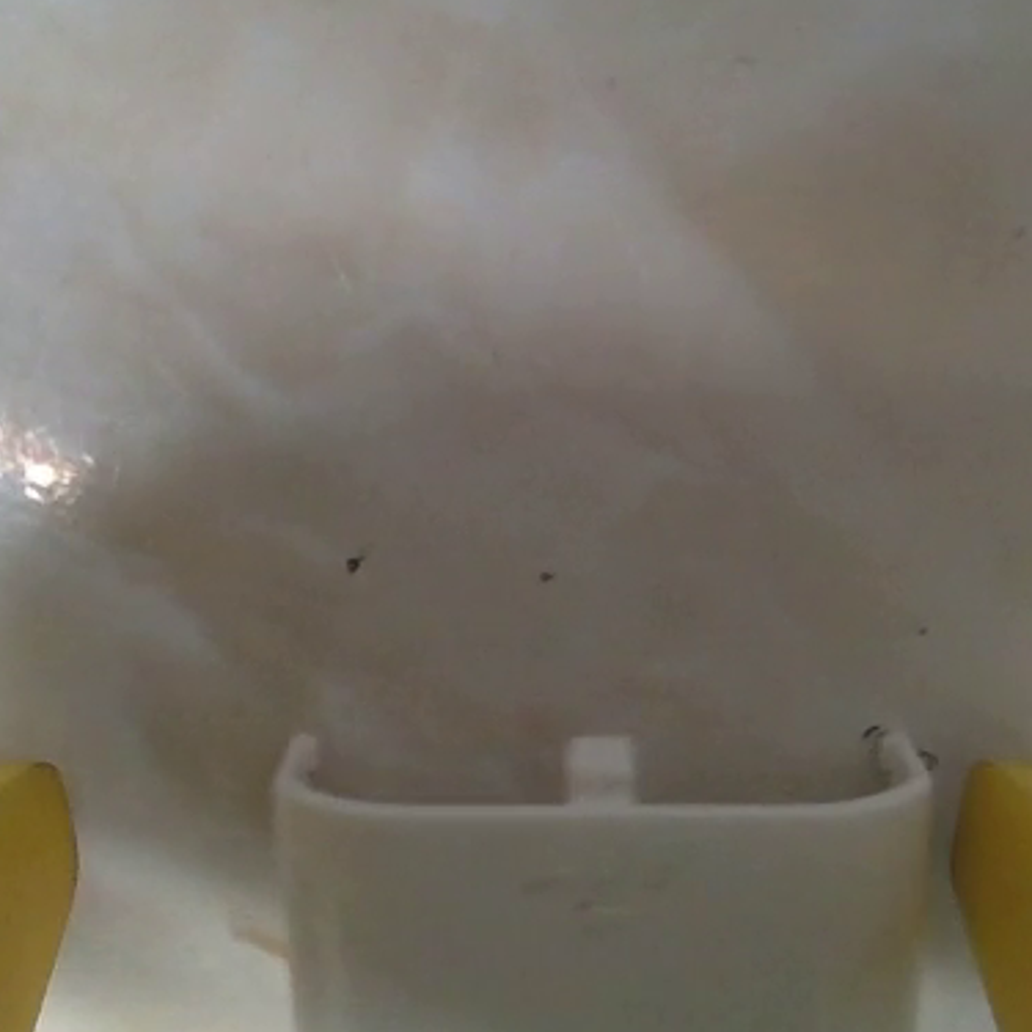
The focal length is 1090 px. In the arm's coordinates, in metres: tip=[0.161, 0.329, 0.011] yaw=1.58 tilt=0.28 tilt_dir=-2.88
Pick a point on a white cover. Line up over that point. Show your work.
White cover: at (601, 906)
Going straight down, the gripper lands at: (516, 816)
Gap right in the image ≈ 0.007 m
Gap up in the image ≈ -0.003 m
Image right, in the arm's axes = (cos(yaw), sin(yaw)) = (cos(1.58), sin(1.58)) = (-0.009, 1.000)
Image up, in the arm's axes = (-sin(yaw), cos(yaw)) = (-1.000, -0.009)
Move = gap right · image right + gap up · image up = 0.007 · (-0.009, 1.000) + (-0.003) · (-1.000, -0.009) = (0.003, 0.007) m
New position = tip + move = (0.161, 0.329) + (0.003, 0.007) = (0.164, 0.336) m
Distance to move = √(0.003² + 0.007²) = 0.008 m
Lined up before moving (within 0.02 m)? 0.008 < 0.02, so yes
